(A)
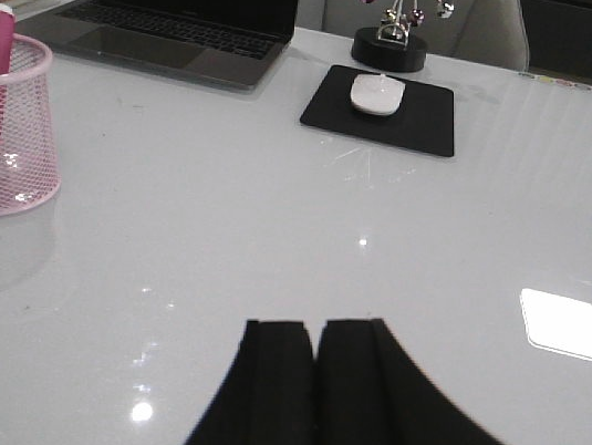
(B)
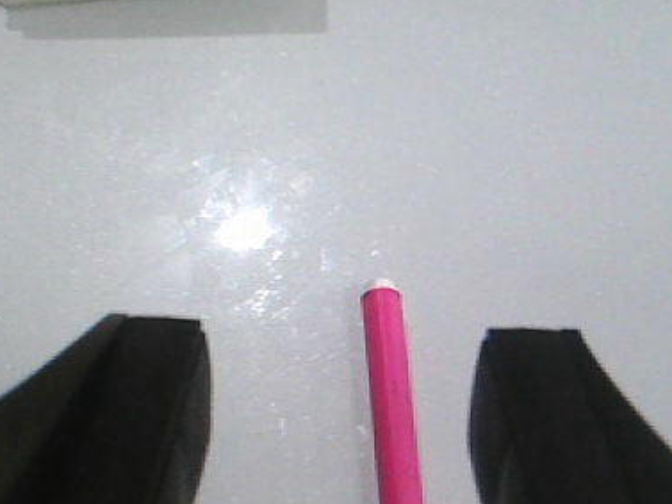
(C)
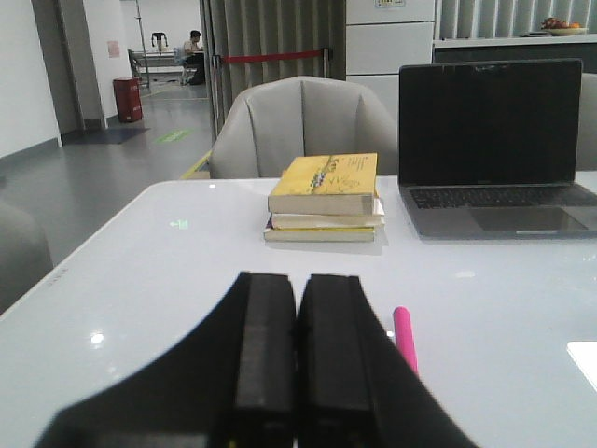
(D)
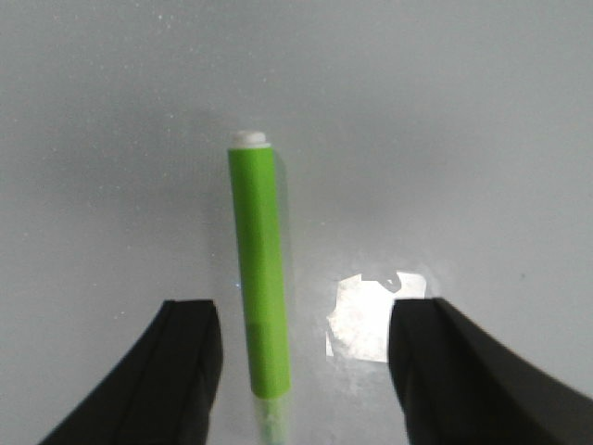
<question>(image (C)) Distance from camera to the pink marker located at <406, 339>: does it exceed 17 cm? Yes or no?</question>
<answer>Yes</answer>
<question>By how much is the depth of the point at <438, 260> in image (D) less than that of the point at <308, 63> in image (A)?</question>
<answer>55.2 cm</answer>
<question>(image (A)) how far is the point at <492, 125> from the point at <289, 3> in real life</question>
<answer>Around 32.9 cm</answer>
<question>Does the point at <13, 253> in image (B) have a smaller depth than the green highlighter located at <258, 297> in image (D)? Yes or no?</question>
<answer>No</answer>
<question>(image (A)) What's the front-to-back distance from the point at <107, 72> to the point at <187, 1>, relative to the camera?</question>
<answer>Around 17.8 cm</answer>
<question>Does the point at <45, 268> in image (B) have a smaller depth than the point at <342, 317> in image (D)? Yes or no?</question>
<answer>No</answer>
